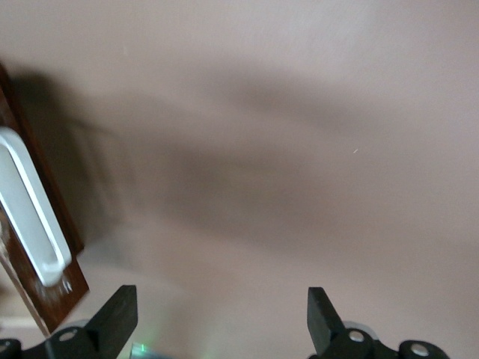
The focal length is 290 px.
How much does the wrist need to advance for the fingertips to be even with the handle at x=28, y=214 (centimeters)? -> Approximately 18.1 cm.
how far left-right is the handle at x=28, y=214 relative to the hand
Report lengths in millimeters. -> 240 mm to the left, more or less.
